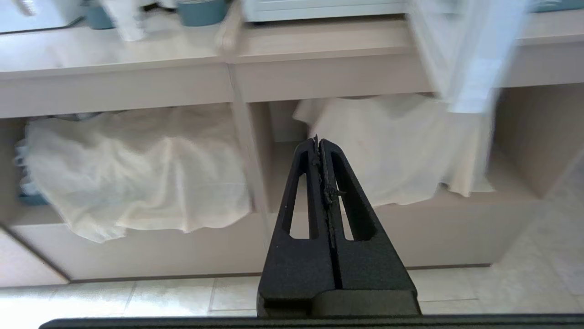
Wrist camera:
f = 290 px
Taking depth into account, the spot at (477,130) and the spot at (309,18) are 52.2 cm apart.
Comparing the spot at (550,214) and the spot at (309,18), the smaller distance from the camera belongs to the spot at (309,18).
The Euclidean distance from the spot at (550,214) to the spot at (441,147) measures 86.0 cm.
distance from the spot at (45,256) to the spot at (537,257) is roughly 183.0 cm
